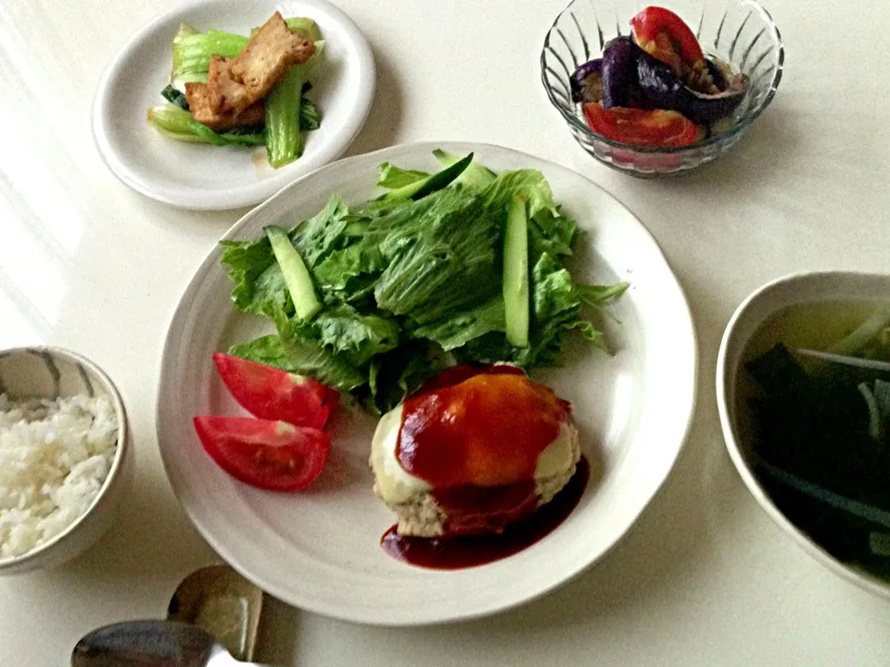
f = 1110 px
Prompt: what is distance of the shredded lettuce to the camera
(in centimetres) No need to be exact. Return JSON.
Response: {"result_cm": 52}

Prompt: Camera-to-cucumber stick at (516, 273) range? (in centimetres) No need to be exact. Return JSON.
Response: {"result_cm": 53}

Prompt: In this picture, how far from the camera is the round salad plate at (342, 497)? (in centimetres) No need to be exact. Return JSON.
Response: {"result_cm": 50}

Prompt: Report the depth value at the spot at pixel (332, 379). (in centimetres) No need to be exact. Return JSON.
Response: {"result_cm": 52}

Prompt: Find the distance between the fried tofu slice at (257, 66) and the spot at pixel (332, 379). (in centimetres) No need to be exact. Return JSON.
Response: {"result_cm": 21}

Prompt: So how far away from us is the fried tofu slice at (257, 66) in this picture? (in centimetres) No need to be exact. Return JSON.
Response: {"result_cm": 63}

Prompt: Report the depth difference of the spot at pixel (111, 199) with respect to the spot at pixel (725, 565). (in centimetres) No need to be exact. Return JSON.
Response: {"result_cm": 16}

